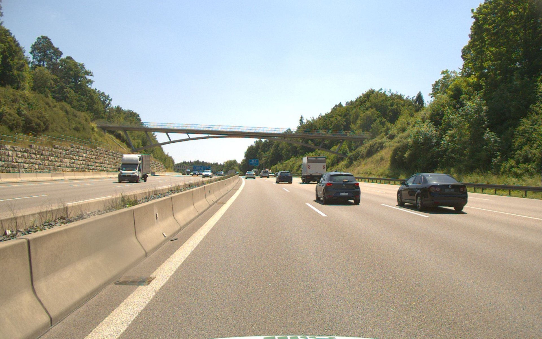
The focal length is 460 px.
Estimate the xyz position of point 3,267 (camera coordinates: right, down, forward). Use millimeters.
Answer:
(-2293, 811, 3845)

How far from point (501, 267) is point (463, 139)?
161ft

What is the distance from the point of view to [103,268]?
5.97m

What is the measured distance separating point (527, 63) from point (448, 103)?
1292 centimetres

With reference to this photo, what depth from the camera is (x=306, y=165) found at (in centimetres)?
5608

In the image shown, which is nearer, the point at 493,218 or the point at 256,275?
the point at 256,275

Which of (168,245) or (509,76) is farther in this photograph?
(509,76)

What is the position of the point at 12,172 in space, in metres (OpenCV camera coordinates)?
(-28.95, 0.59, 50.20)

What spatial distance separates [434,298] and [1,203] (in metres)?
19.7

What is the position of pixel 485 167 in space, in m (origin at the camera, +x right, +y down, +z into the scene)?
(21.83, 0.07, 47.37)

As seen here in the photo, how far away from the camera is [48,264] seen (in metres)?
4.65

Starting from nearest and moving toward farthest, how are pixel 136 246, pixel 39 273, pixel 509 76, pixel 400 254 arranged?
pixel 39 273, pixel 136 246, pixel 400 254, pixel 509 76

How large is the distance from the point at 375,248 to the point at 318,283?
3.07 metres

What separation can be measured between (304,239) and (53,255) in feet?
19.9

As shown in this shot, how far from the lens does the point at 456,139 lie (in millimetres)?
54415

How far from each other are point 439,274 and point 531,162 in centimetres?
3851

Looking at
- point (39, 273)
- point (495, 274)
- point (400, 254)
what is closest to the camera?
point (39, 273)

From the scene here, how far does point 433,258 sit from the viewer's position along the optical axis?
815cm

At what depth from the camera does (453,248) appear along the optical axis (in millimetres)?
9022

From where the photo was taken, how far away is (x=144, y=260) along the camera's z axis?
7.55 metres

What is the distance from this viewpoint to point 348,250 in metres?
8.71

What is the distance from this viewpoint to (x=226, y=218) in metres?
14.4

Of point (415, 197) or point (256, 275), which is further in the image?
point (415, 197)
